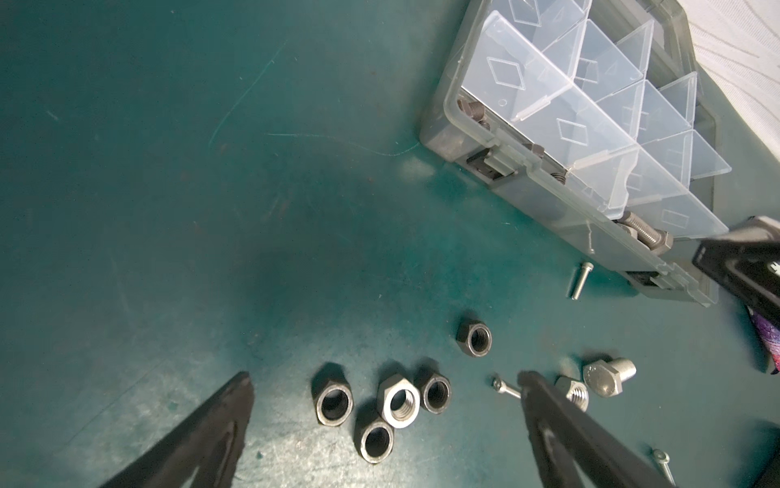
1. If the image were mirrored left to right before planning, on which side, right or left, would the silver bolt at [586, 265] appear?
left
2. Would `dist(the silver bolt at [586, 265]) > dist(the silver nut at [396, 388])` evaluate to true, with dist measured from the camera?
yes
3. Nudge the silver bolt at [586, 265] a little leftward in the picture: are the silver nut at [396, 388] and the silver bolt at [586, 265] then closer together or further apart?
closer together
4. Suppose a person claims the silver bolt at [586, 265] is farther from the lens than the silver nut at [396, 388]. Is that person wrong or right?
right
